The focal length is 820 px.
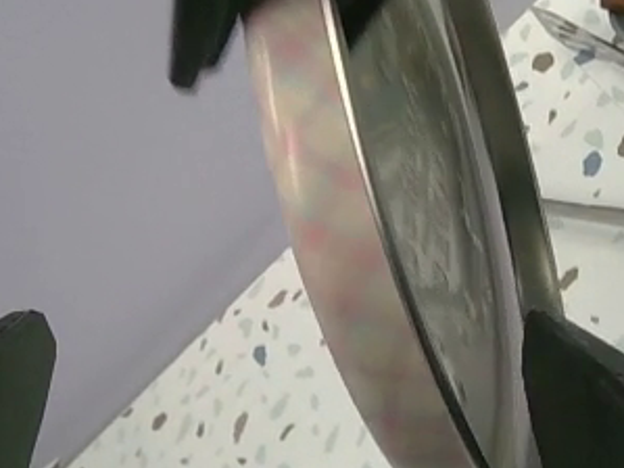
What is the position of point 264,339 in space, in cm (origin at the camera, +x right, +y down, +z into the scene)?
(-3.5, 7.7, 60.6)

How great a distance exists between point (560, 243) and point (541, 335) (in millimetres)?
312

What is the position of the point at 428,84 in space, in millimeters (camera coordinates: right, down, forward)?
(26, -33, 177)

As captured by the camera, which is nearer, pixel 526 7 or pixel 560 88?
pixel 560 88

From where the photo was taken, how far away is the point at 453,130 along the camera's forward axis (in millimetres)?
187

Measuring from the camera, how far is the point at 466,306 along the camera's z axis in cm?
16.4

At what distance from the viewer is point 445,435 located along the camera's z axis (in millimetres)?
98

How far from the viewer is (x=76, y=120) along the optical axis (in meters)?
0.572

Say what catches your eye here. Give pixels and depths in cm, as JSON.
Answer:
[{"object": "round metal lid", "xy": [399, 293], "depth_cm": 9.1}]

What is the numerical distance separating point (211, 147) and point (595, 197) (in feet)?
0.948

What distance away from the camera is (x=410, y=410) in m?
0.097

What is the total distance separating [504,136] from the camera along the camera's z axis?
0.687 ft

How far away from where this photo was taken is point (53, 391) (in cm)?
73.5

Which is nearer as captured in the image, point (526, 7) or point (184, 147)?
point (526, 7)

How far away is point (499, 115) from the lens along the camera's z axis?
0.209 metres

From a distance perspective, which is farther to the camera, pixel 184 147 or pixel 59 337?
pixel 59 337

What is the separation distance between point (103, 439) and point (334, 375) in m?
0.291

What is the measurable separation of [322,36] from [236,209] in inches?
22.02
